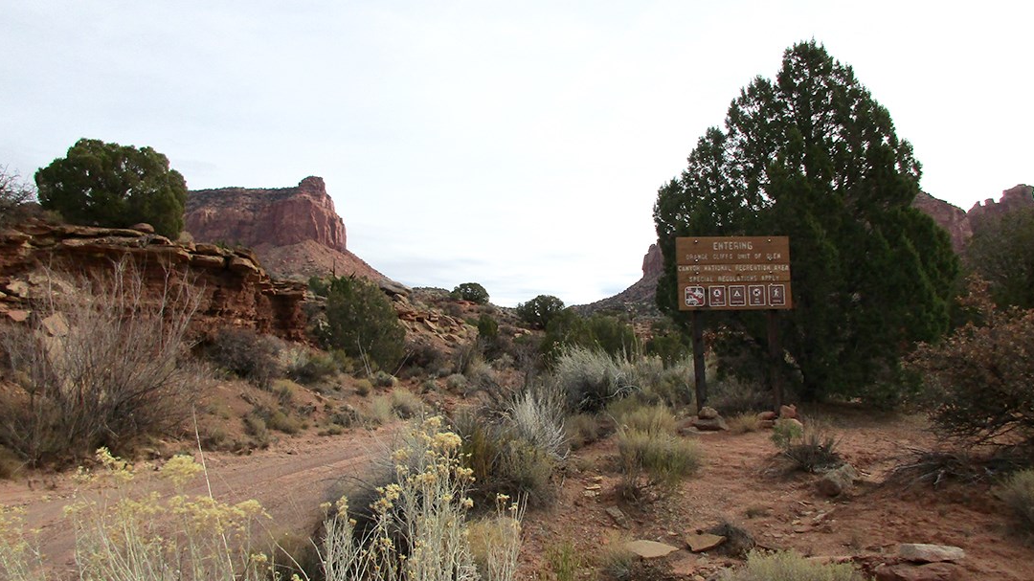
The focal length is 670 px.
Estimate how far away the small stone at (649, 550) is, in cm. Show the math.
Edge pixels: (625, 544), (677, 551)
Physical span ≈ 37.9 cm
Span in pixels = sqrt((677 - 625)^2 + (551 - 544)^2) = 52 px
Distance = focal length * physical span / span in pixels = 670 * 37.9 / 52 = 488.3 cm
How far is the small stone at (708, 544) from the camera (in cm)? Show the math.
Edge pixels: (685, 544), (726, 539)
Physical span ≈ 30.3 cm
Span in pixels = sqrt((726 - 685)^2 + (544 - 539)^2) = 41 px
Distance = focal length * physical span / span in pixels = 670 * 30.3 / 41 = 495.1 cm
